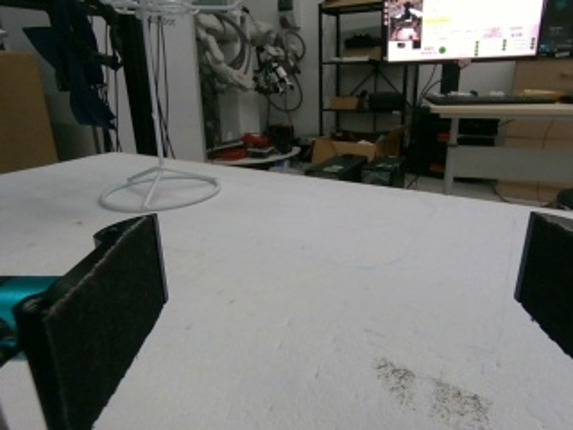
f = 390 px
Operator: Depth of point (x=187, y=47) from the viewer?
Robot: Point (x=187, y=47) sits about 91.1 inches away.
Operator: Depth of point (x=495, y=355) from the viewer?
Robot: Point (x=495, y=355) sits about 7.4 inches away.
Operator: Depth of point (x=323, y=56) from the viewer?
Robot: Point (x=323, y=56) sits about 121.2 inches away.
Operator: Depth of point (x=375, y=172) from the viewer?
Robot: Point (x=375, y=172) sits about 69.6 inches away.
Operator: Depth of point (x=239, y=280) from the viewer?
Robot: Point (x=239, y=280) sits about 10.6 inches away.
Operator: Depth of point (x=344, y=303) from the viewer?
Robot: Point (x=344, y=303) sits about 9.3 inches away.
